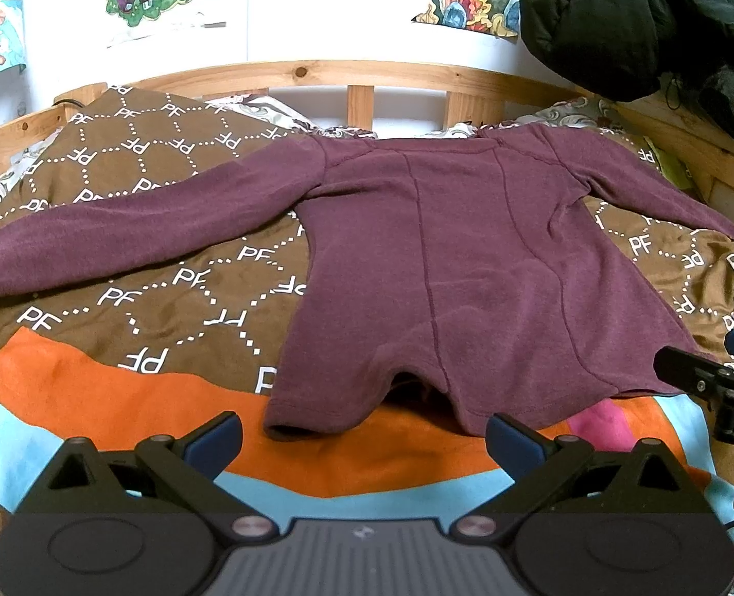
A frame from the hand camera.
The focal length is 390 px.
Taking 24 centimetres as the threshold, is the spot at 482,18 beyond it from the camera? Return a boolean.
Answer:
true
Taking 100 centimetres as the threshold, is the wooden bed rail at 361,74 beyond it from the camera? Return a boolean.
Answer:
false
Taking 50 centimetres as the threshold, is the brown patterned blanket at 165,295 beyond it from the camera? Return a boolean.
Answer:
false
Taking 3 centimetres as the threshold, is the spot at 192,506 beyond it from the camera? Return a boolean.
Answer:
true
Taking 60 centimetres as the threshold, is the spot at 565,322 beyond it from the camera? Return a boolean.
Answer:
false
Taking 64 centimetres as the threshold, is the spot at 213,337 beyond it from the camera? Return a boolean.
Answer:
false
